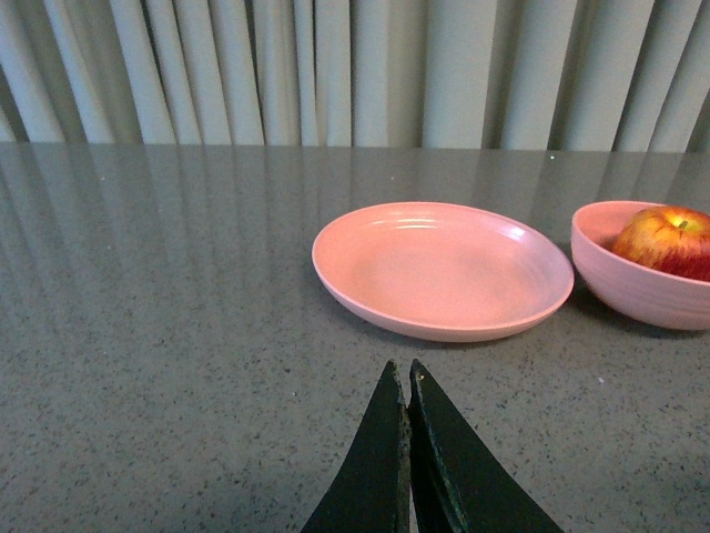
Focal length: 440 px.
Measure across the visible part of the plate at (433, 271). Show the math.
Actual span ≈ 18.2 cm
Edges: (313, 260), (572, 284)
Span in pixels = √((572 − 313)² + (284 − 260)²) = 260 px
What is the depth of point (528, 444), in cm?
22.1
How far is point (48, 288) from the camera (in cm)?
33.9
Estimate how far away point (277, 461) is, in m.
0.211
